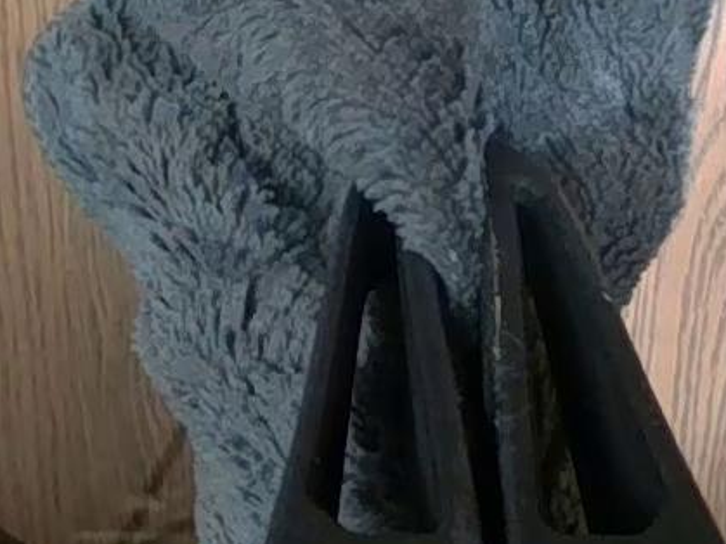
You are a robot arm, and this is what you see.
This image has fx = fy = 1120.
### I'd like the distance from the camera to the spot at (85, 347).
It's 533 millimeters away.

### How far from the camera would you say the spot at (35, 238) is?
Depth: 509 millimeters.

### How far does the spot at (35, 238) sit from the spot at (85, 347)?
That's roughly 59 millimeters.

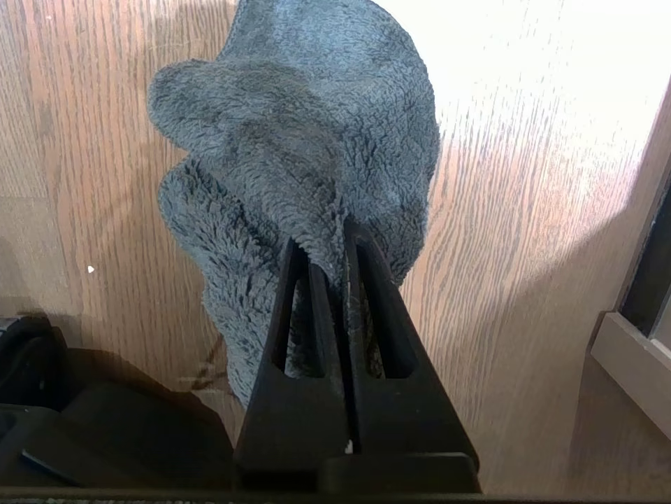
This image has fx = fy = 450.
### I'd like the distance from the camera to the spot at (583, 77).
It's 450 millimeters away.

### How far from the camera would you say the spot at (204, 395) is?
Depth: 566 millimeters.

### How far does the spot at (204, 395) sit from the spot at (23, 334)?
That's roughly 222 millimeters.

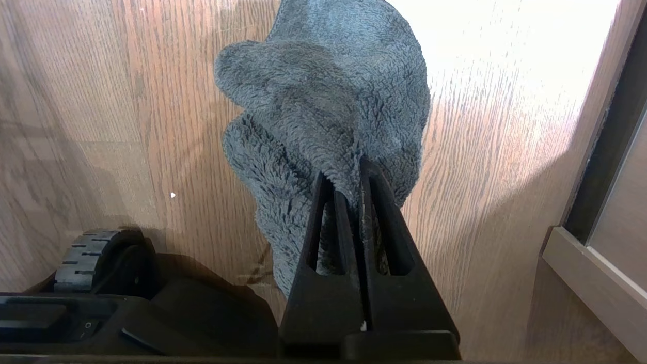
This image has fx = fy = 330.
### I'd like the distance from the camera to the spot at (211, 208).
It's 525 millimeters away.

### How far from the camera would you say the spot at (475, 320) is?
Depth: 597 millimeters.

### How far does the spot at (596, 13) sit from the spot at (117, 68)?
That's roughly 611 millimeters.

